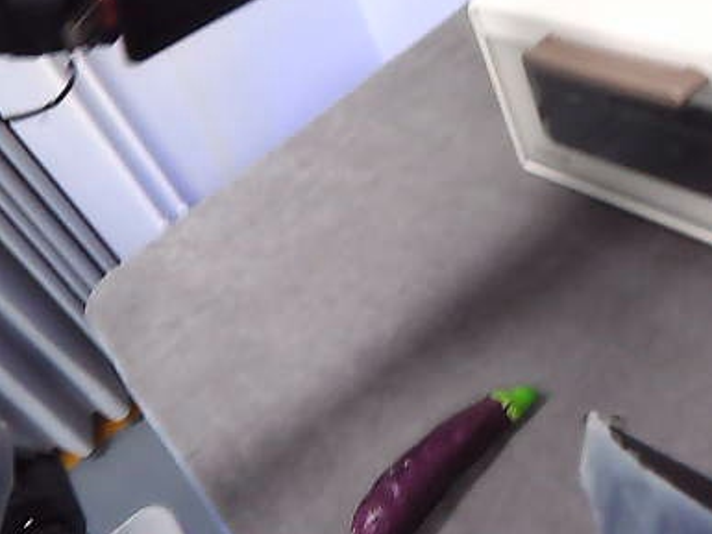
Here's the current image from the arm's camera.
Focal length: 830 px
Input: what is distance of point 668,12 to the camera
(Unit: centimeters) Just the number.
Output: 54.8
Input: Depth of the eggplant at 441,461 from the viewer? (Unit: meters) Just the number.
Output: 0.579
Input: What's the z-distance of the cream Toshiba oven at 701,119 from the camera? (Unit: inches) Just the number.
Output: 21.9
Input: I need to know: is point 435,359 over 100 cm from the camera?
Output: No
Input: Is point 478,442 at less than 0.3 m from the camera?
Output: No
